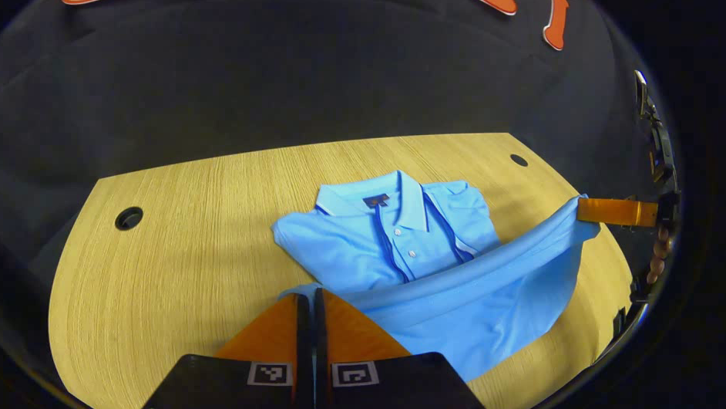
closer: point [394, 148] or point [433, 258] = point [433, 258]
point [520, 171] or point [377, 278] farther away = point [520, 171]
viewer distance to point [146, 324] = 6.7 in
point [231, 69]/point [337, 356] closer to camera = point [337, 356]
